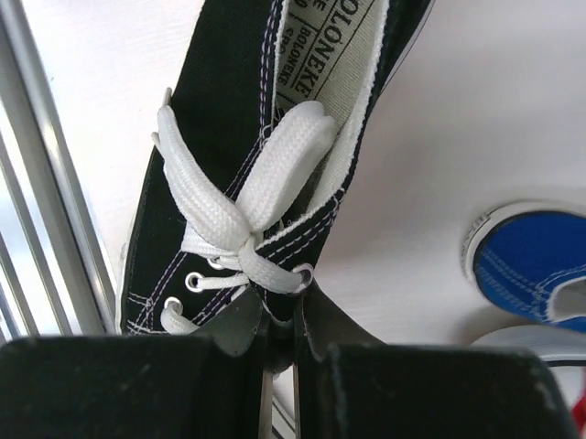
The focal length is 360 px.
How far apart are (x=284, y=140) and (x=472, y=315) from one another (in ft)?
0.676

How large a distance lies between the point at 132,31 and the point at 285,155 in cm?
19.7

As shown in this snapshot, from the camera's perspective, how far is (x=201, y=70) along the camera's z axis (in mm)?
106

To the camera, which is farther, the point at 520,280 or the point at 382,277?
the point at 382,277

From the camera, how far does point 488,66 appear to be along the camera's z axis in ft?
0.642

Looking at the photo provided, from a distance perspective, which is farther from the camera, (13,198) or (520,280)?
(13,198)

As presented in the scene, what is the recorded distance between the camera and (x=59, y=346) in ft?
0.109

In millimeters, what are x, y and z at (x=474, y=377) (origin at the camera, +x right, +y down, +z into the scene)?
(16, 14, 32)

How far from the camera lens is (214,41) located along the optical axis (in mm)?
103

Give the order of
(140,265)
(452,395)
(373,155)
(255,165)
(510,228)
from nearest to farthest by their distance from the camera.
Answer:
(452,395) < (255,165) < (140,265) < (510,228) < (373,155)

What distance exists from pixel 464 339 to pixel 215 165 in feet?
0.685

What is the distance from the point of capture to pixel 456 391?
1.22 inches

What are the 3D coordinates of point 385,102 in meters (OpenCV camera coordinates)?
(0.054, -0.070, 0.208)

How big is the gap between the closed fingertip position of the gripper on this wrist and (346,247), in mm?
92

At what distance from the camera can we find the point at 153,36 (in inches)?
8.59

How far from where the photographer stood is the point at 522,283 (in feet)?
0.510

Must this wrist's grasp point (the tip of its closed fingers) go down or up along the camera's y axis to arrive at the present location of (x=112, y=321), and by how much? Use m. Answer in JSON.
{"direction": "down", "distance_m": 0.057}

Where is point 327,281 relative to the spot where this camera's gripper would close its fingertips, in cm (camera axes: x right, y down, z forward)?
(2.7, 1.9, 9.1)

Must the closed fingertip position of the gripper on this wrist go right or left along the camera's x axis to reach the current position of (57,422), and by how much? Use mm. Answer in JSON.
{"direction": "left", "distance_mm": 16}

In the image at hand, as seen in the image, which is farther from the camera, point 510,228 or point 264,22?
point 510,228

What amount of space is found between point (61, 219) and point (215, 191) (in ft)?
0.753

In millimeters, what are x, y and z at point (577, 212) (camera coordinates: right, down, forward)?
(166, -6, 207)

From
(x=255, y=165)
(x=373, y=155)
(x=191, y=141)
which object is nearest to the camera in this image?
(x=255, y=165)

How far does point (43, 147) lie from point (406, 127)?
0.809 feet

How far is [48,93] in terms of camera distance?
238 millimetres

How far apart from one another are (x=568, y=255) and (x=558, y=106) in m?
0.093

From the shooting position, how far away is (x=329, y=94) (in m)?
0.096
